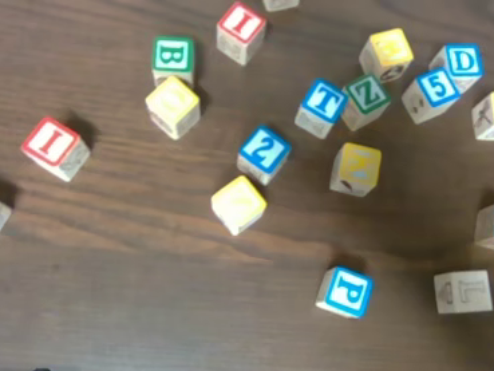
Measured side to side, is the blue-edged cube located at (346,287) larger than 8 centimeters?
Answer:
no
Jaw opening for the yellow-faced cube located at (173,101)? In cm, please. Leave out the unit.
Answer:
3.8
